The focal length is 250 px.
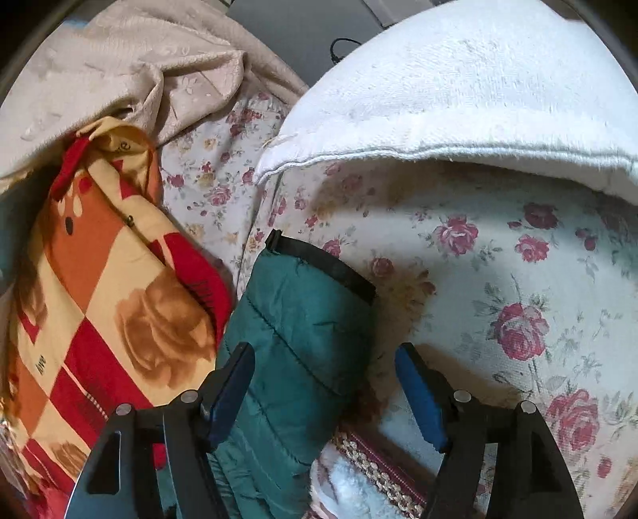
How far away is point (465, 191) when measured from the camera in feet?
0.447

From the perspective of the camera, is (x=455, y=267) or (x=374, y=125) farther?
(x=455, y=267)

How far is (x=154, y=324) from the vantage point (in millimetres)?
271

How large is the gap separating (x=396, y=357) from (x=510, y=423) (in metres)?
0.066

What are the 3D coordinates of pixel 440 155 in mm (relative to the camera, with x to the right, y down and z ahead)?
(43, -46, 73)

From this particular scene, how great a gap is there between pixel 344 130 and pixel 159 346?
33.0 centimetres

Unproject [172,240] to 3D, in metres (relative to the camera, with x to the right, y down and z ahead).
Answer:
(-0.196, -0.055, 0.279)

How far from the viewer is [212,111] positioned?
0.953 feet

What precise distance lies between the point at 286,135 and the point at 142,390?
0.390 m

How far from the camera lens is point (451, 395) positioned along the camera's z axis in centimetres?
7.1

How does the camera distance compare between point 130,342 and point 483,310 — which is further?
point 130,342

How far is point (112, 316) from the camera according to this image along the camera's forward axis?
0.879 ft

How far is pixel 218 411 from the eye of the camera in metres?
0.070

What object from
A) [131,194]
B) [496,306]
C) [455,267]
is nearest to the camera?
[496,306]

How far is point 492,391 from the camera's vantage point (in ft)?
0.277

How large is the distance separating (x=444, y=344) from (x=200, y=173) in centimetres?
37.1

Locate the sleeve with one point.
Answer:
[295, 319]

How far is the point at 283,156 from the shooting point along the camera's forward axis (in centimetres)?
13.0
